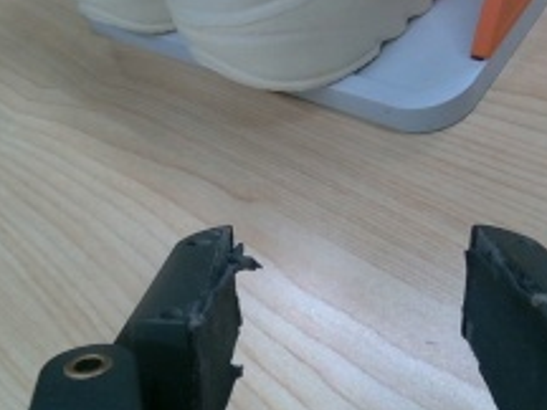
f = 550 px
Prompt: Pick the farther one: the point at [421, 137] or the point at [16, 140]. Reply in plain English.
Response: the point at [16, 140]

Prompt: How far does the camera sit from the point at [441, 69]? Reply in plain English.
Response: Roughly 20.1cm from the viewpoint.

Prompt: Guess how far the point at [130, 304] is from the lens. Reply in plain English.
Response: Close to 20.3cm.

